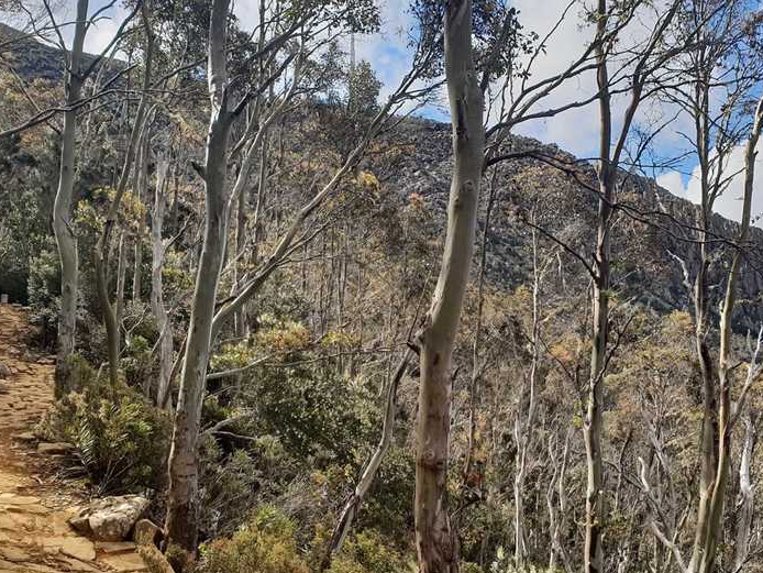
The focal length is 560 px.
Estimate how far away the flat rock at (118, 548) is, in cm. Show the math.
Endpoints: (96, 548), (135, 547)
Actual span ≈ 29.1 cm
Span in the image = sqrt((135 - 96)^2 + (548 - 547)^2) = 39 px
Depth = focal length * actual span / span in the image = 560 * 29.1 / 39 = 417.8 cm
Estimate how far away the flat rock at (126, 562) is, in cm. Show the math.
Endpoints: (104, 564), (142, 560)
Actual span ≈ 27.7 cm
Span in the image = sqrt((142 - 104)^2 + (564 - 560)^2) = 38 px
Depth = focal length * actual span / span in the image = 560 * 27.7 / 38 = 408.2 cm
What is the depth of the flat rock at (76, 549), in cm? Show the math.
Endpoints: (60, 543), (96, 553)
Actual span ≈ 26.8 cm
Span in the image = sqrt((96 - 60)^2 + (553 - 543)^2) = 37 px
Depth = focal length * actual span / span in the image = 560 * 26.8 / 37 = 405.6 cm
